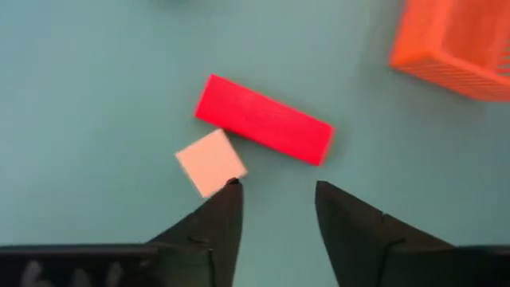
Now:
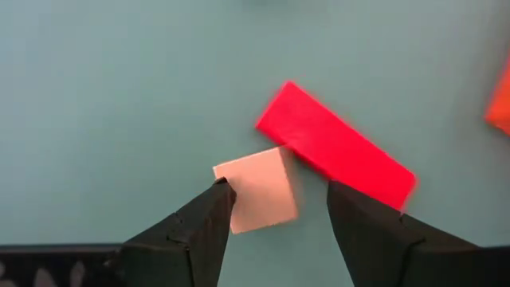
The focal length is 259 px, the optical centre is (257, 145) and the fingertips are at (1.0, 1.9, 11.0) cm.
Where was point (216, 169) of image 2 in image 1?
[179, 156]
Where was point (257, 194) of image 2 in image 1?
[216, 168]
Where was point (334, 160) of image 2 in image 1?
[265, 131]
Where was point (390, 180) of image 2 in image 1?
[311, 136]
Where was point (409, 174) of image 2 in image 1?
[327, 127]
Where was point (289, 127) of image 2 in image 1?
[223, 112]
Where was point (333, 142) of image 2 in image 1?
[261, 116]
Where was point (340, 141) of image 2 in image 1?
[267, 114]
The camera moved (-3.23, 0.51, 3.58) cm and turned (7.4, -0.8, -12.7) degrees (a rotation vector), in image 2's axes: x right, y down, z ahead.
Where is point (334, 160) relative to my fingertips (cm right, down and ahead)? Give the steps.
Same point in image 1: (265, 131)
Lens distortion: small
Without the rotation = (265, 131) rotated by (-7.4, 0.8, 12.7) degrees = (268, 167)
Disparity in x = 268 - 334 = -66 px
Pixels from centre = 268 - 257 = 11 px
Depth = (focal length · move right - pixels from centre · move ahead) / disparity = (259 · (-3.23) - 11 · 3.58) / (-66) = (-836.57 - 39.38) / (-66) = -875.95 / (-66) = 13.3 cm
Right of the camera = (x - centre x) · depth / focal length = (334 - 257) · 13.3 / 259 = 4.0 cm
Down from the camera = (y - centre y) · depth / focal length = (160 - 145) · 13.3 / 259 = 0.8 cm
From the fingertips = (right, down, depth) - fingertips = (4.0, 0.8, 13.3) - (1.0, 1.9, 11.0) = (3.0, -1.1, 2.3) cm
Between the fingers? no
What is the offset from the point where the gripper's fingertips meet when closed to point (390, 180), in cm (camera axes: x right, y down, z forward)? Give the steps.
Same point in image 1: (311, 136)
Lens distortion: small
Without the rotation = (311, 136) rotated by (-7.4, 0.8, 12.7) degrees = (312, 182)
Disparity in x = 312 - 390 = -78 px
Pixels from centre = 312 - 257 = 55 px
Depth = (focal length · move right - pixels from centre · move ahead) / disparity = (259 · (-3.23) - 55 · 3.58) / (-78) = (-836.57 - 196.9) / (-78) = -1033.47 / (-78) = 13.2 cm
Right of the camera = (x - centre x) · depth / focal length = (390 - 257) · 13.2 / 259 = 6.8 cm
Down from the camera = (y - centre y) · depth / focal length = (180 - 145) · 13.2 / 259 = 1.8 cm
From the fingertips = (right, down, depth) - fingertips = (6.8, 1.8, 13.2) - (1.0, 1.9, 11.0) = (5.8, -0.1, 2.2) cm
Between the fingers? no
